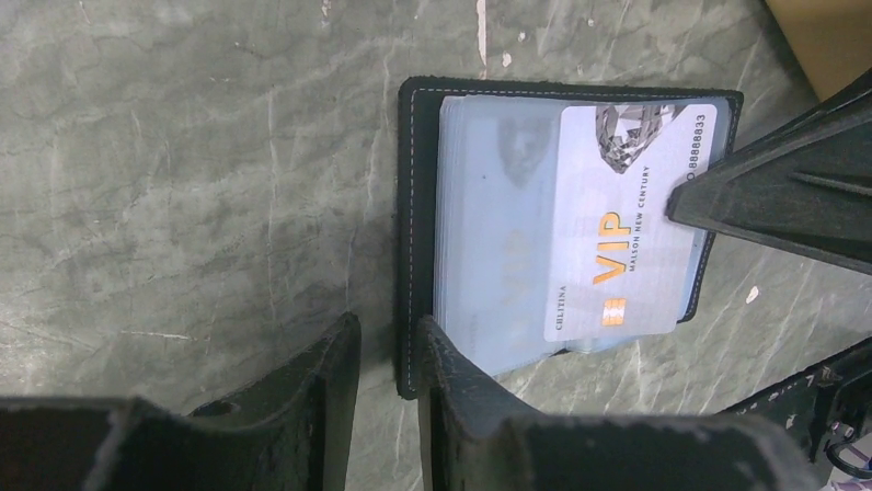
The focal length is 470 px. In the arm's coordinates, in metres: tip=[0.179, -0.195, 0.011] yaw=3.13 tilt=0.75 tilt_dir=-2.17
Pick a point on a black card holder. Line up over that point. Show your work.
Black card holder: pixel (425, 90)
Going straight down, the gripper lands at: (377, 313)
Gap right in the picture ~ 0.013 m
Gap up in the picture ~ 0.069 m
Picture right, in the arm's axes = (cos(yaw), sin(yaw)) = (cos(3.13), sin(3.13)) = (-1.000, 0.012)
Picture up, in the arm's axes = (-sin(yaw), cos(yaw)) = (-0.012, -1.000)
Move = gap right * picture right + gap up * picture up = 0.013 * (-1.000, 0.012) + 0.069 * (-0.012, -1.000) = (-0.014, -0.069) m
Target = tip + move = (0.179, -0.195) + (-0.014, -0.069) = (0.165, -0.264) m
Distance to move = sqrt((-0.014)**2 + (-0.069)**2) = 0.070 m
Lined up before moving (within 0.02 m)? 0.070 >= 0.02, so no
